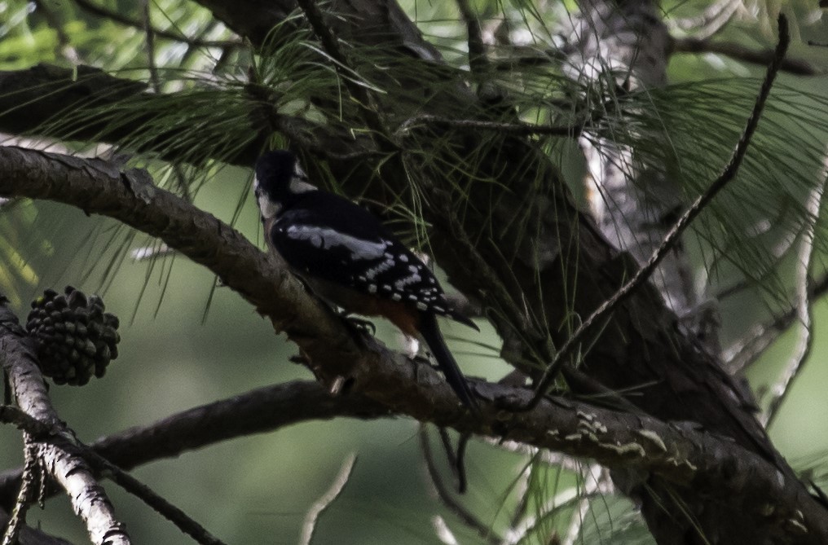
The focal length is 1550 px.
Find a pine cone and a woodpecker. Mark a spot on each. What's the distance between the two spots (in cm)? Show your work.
Pine cone: pixel (72, 336), depth ≈ 96.1 cm
Woodpecker: pixel (353, 259), depth ≈ 110.3 cm
Difference in the image plane ≈ 17.5 cm
Depth difference = 110.3 - 96.1 = 14.2 cm
Total distance = √(difference in the image plane² + depth difference²) = √(17.5² + 14.2²) = 22.5 cm
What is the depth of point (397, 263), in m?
1.09
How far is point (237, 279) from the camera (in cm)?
87.0
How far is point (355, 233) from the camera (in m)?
1.11
